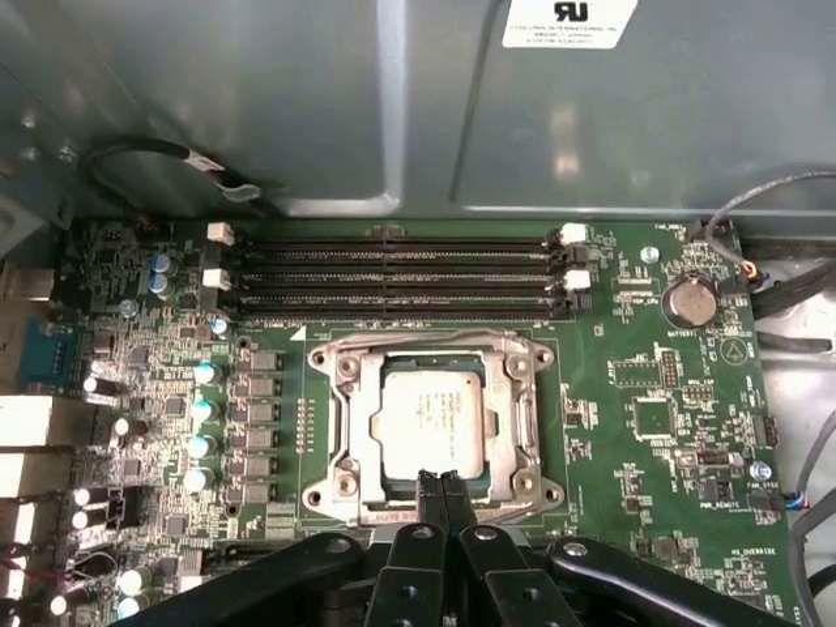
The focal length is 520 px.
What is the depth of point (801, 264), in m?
0.253
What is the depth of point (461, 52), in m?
0.140
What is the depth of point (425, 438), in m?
0.205
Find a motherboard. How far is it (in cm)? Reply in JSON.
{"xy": [277, 371], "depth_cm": 21.5}
